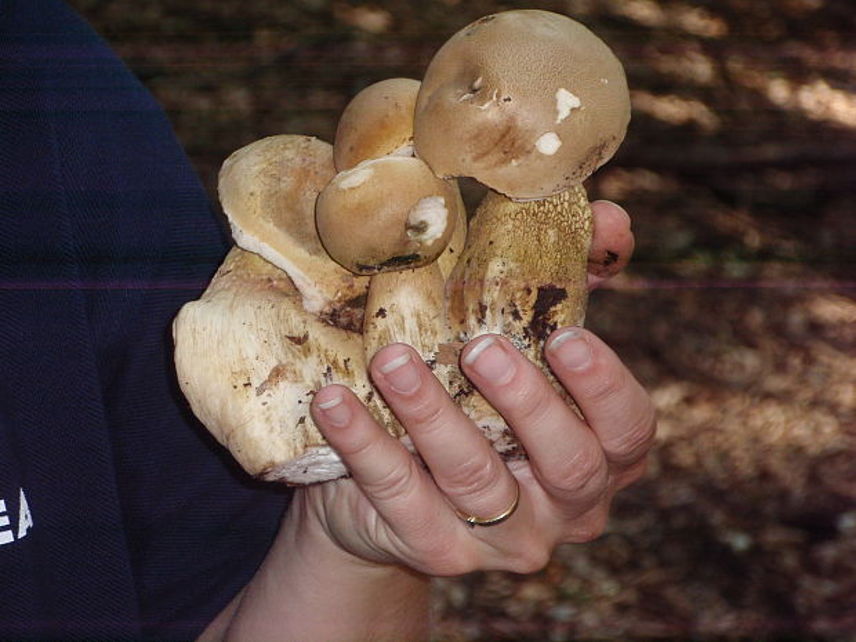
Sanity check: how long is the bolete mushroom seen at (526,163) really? Physically, the bolete mushroom seen at (526,163) is about 12.6 cm in length.
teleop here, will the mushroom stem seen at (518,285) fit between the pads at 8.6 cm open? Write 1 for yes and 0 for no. 1
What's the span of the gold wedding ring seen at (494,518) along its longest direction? At its longest, the gold wedding ring seen at (494,518) measures roughly 1.9 cm.
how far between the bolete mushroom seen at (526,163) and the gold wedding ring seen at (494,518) The Euclidean distance from the bolete mushroom seen at (526,163) to the gold wedding ring seen at (494,518) measures 12.2 cm.
